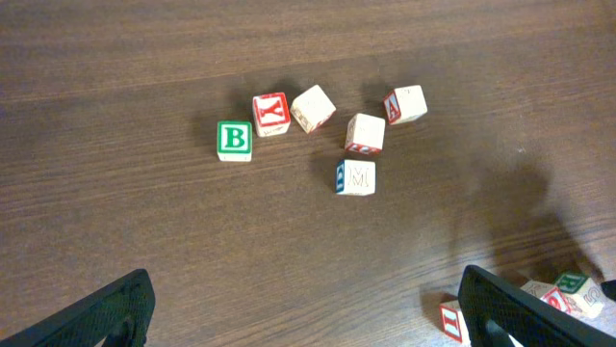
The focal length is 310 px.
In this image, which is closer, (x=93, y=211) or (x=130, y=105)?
(x=93, y=211)

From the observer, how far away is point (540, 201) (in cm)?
36.7

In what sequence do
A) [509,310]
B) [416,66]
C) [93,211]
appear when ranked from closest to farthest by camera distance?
[509,310] → [93,211] → [416,66]

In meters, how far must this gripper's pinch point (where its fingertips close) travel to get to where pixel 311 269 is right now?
0.217

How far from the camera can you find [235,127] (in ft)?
0.924

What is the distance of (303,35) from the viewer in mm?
346

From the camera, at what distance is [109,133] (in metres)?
0.291

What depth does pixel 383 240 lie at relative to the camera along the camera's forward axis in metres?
0.323

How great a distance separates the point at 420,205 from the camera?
1.106ft

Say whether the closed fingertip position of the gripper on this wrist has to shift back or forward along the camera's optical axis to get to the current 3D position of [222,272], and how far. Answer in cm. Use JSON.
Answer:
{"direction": "forward", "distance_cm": 19.4}

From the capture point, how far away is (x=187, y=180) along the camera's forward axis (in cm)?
29.7

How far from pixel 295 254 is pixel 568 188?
0.345 m

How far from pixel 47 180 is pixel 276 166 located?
8.06 inches

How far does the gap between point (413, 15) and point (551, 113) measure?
21.6 centimetres

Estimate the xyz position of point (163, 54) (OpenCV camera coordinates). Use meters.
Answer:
(-0.148, -0.121, 0.314)

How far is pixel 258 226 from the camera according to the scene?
11.89 inches

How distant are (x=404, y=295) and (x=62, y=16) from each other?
437 millimetres

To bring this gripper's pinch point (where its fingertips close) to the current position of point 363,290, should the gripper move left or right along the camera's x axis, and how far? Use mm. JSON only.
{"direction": "right", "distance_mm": 55}

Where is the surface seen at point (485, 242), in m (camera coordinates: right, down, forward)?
(0.196, 0.075, 0.344)

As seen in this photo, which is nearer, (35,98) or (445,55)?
(35,98)

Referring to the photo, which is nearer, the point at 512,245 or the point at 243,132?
the point at 243,132

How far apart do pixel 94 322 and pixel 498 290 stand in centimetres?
9.6

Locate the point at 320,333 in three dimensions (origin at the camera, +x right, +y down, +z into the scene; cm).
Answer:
(1.0, 15.0, 29.5)

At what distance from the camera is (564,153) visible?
1.266 ft

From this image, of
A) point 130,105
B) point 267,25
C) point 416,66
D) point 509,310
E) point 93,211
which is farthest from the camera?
point 416,66

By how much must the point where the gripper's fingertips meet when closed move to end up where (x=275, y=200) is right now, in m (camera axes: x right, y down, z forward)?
(-0.032, -0.008, 0.214)

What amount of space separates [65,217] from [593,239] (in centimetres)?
56.7
